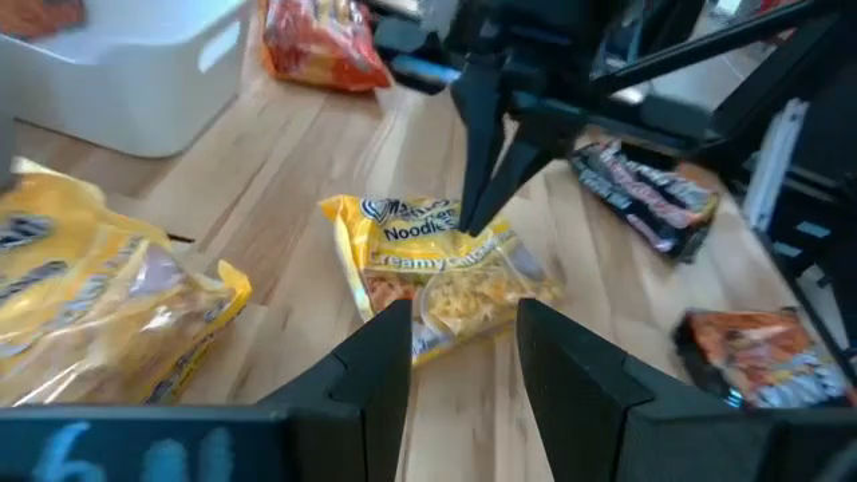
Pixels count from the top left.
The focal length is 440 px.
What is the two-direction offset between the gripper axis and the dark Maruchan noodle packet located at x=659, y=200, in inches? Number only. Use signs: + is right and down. 7.8, 1.6
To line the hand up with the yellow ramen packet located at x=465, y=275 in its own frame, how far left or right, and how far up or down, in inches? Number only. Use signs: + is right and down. 0.3, 1.7
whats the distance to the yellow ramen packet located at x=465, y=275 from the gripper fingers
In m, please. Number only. 0.134
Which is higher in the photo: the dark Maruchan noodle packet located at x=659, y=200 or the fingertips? the dark Maruchan noodle packet located at x=659, y=200
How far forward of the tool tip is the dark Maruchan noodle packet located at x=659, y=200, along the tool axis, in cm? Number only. 29.1
